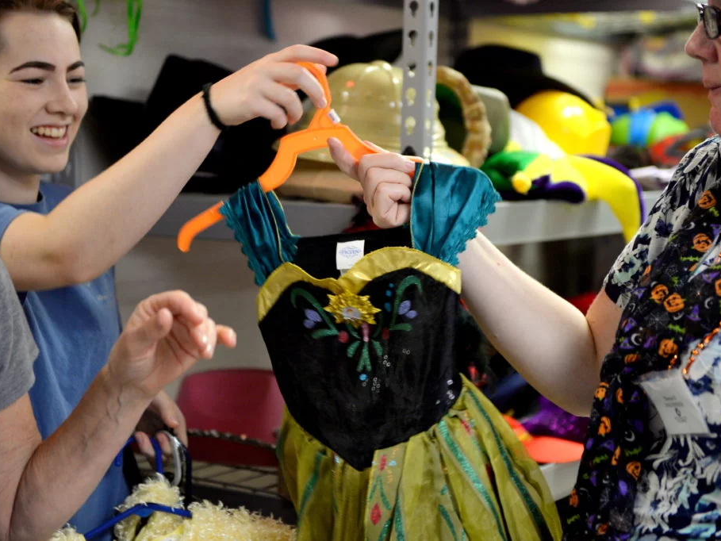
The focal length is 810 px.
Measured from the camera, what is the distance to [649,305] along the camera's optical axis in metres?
0.81

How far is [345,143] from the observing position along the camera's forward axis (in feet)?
2.97

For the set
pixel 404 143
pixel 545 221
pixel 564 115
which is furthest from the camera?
pixel 564 115

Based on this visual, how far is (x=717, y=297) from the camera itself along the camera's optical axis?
76 centimetres

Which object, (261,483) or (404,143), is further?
(261,483)

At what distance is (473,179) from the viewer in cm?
89

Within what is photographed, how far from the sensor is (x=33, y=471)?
2.61 ft

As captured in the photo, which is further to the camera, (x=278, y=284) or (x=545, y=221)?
(x=545, y=221)

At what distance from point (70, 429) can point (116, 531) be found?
0.18 meters

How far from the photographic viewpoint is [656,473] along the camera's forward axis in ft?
2.60

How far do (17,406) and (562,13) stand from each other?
1.35 m

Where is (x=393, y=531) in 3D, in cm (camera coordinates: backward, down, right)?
(-87, 28, 3)

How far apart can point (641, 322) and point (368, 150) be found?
1.13 ft

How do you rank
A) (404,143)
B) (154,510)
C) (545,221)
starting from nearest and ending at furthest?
(154,510), (404,143), (545,221)

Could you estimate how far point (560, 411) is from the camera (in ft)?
4.49

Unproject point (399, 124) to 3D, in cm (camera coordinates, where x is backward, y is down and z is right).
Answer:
(-124, -22, 6)

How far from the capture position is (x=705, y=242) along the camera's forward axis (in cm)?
82

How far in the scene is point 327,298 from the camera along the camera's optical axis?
902 millimetres

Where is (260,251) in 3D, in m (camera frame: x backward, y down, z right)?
(-0.92, -0.02, -0.11)

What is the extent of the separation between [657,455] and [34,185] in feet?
2.68

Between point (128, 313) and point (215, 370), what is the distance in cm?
22

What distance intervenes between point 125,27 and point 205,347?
3.54ft

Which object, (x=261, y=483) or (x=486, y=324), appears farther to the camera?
(x=261, y=483)
